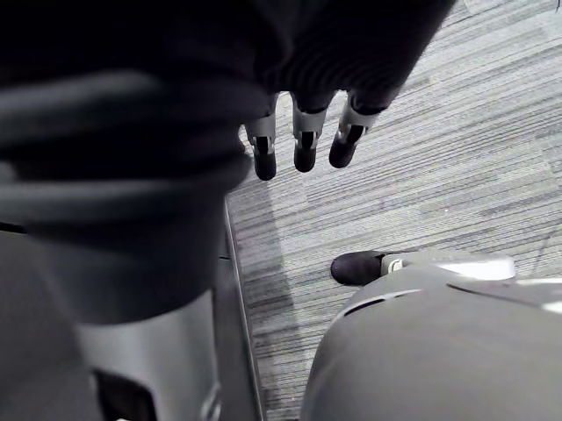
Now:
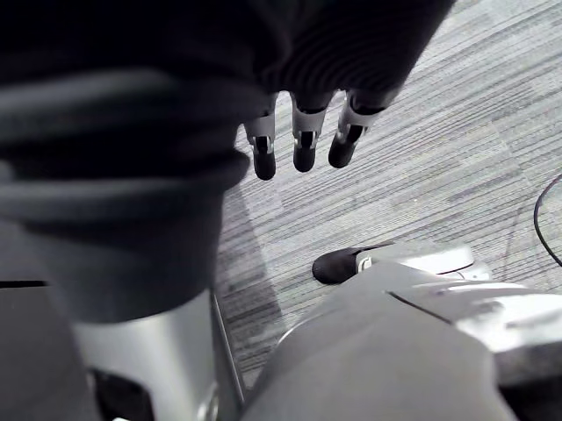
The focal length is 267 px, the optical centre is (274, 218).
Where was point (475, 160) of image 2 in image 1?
[514, 176]
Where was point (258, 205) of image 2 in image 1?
[282, 197]
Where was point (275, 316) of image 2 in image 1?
[287, 309]
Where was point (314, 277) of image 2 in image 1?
[332, 276]
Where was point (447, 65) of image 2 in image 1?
[495, 76]
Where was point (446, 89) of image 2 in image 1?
[491, 100]
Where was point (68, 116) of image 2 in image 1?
on the gripper
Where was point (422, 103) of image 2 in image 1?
[465, 111]
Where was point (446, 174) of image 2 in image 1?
[482, 187]
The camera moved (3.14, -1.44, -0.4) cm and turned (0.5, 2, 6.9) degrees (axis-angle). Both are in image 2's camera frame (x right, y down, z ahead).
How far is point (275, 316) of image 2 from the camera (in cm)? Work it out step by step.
Match in image 1: (287, 309)
Lens distortion: small
Without the rotation = (287, 309) rotated by (-0.5, -2, -6.9) degrees = (289, 310)
Parallax in x = 289 - 275 = 14 px
Pixels from centre = 289 - 274 = 15 px
Depth = (focal length * move right - pixels from centre * move ahead) / parallax = (267 * 3.14 - 15 * (-0.4)) / 14 = (838.38 - (-6)) / 14 = 844.38 / 14 = 60.3 cm
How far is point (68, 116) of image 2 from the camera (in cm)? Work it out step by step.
Match in image 1: it moves with the camera, so can't triangulate
Depth by eye ~ 3.8 cm
